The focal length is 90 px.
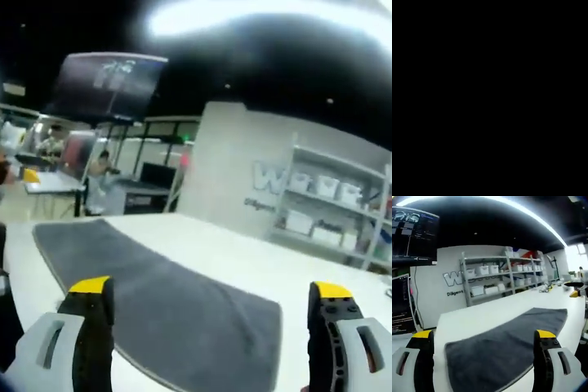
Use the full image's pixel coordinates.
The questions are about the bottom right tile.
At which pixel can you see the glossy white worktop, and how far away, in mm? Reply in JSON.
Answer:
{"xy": [485, 314], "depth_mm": 781}

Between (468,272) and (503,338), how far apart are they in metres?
2.238

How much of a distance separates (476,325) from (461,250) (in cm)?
286.8

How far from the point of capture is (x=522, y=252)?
4.060 meters

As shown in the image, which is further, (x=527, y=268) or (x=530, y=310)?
(x=527, y=268)

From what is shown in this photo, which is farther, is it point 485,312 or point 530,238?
point 530,238

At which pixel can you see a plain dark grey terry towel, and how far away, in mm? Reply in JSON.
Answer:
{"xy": [501, 349], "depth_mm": 309}

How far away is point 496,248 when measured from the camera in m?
3.317

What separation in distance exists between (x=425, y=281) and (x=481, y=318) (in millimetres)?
2490

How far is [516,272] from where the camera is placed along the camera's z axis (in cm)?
299.8

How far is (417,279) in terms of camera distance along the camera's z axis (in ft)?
6.561

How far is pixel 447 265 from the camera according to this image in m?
2.473

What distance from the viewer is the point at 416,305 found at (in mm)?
1992

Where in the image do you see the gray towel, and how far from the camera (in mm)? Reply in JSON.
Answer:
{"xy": [505, 337], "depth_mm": 393}

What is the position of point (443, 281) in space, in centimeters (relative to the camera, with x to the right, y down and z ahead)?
(-145.3, -39.6, 243.2)

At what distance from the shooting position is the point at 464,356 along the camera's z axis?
0.281m

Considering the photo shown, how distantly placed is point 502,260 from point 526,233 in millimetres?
1712

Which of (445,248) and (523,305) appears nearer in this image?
(523,305)

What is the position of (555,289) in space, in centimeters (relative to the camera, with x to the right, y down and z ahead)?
(116.9, -8.1, 122.3)

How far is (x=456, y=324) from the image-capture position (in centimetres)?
62.0
